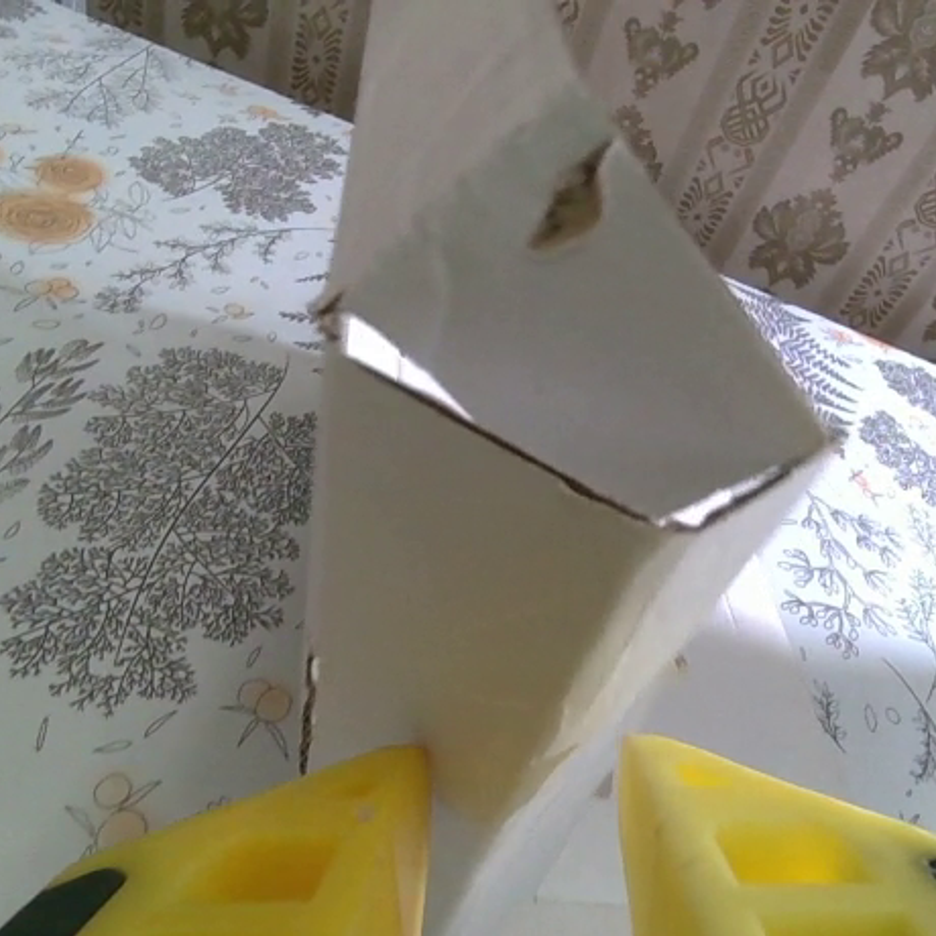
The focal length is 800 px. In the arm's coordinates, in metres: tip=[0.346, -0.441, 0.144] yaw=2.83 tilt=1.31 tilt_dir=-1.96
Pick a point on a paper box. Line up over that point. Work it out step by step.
Paper box: pixel (566, 436)
Spot straight below the gripper: (526, 779)
Offset right in the image ≈ -0.012 m, ignoring height (the point only appears right of the landing spot because of the viewpoint)
Offset up in the image ≈ -0.003 m
Image right, in the arm's axes = (cos(yaw), sin(yaw)) = (cos(2.83), sin(2.83)) = (-0.952, 0.307)
Image up, in the arm's axes = (-sin(yaw), cos(yaw)) = (-0.307, -0.952)
Move = offset right × image right + offset up × image up = -0.012 × (-0.952, 0.307) + (-0.003) × (-0.307, -0.952) = (0.012, -0.001) m
New position = tip + move = (0.346, -0.441) + (0.012, -0.001) = (0.358, -0.442) m
Distance to move = √(0.012² + (-0.001)²) = 0.012 m
Lined up to begin with (within 0.02 m)? 0.012 < 0.02, so yes
